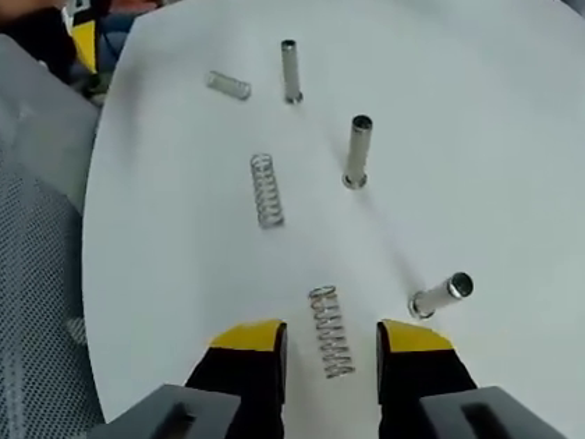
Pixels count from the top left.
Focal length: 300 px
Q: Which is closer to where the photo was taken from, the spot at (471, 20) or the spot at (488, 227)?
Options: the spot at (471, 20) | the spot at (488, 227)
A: the spot at (488, 227)
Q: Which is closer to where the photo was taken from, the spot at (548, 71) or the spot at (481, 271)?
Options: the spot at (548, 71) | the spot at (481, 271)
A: the spot at (481, 271)
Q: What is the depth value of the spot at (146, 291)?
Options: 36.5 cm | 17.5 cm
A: 17.5 cm
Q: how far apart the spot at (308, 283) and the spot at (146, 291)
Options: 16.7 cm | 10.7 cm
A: 10.7 cm
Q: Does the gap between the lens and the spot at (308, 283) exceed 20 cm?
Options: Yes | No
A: No
